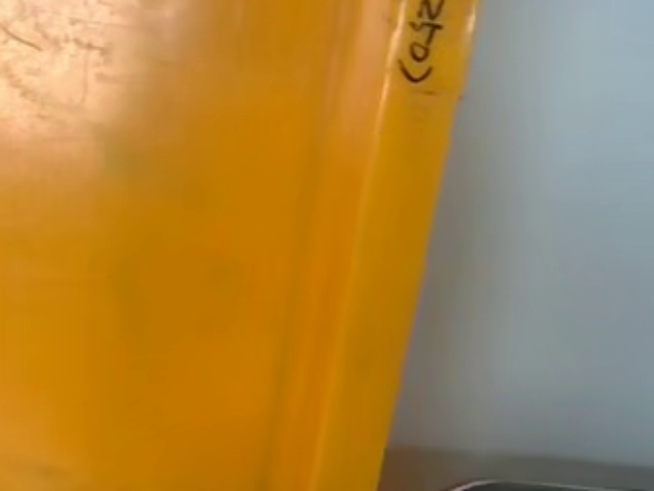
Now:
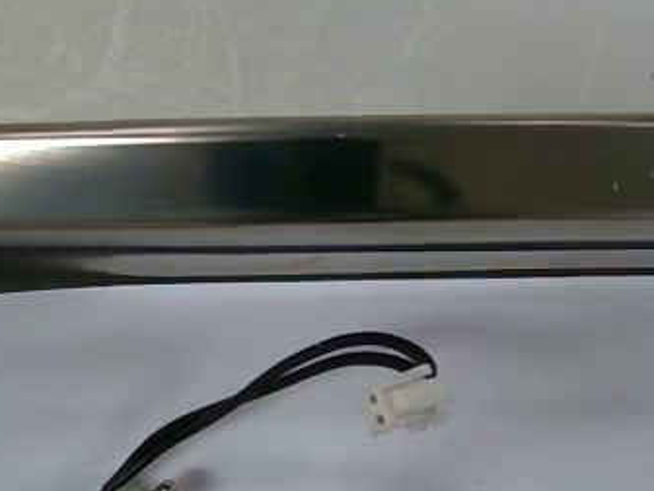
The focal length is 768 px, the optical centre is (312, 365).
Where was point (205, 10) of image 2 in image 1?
[602, 402]
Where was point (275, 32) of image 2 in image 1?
[629, 413]
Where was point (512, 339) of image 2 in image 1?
out of view
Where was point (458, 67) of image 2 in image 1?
out of view
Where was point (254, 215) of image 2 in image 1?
out of view
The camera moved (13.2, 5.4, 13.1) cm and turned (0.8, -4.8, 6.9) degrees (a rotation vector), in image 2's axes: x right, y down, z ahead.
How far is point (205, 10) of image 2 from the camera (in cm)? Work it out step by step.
In image 1: (602, 402)
Lens distortion: small
Without the rotation = (602, 402) rotated by (-0.8, 4.8, -6.9) degrees = (681, 374)
Shift in x = 681 − 205 = 476 px
Pixels from centre = 681 − 312 = 369 px
Depth = (focal length × move right − pixels from centre × move ahead) / shift = (768 × 13.2 − 369 × 13.1) / 476 = (10137.6 − 4833.9) / 476 = 5303.7 / 476 = 11.1 cm
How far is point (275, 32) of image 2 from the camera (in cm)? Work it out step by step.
In image 1: (629, 413)
Lens distortion: small
Without the rotation = (629, 413) rotated by (-0.8, 4.8, -6.9) degrees = (712, 382)
Shift in x = 712 − 275 = 437 px
Pixels from centre = 712 − 312 = 400 px
Depth = (focal length × move right − pixels from centre × move ahead) / shift = (768 × 13.2 − 400 × 13.1) / 437 = (10137.6 − 5240) / 437 = 4897.6 / 437 = 11.2 cm
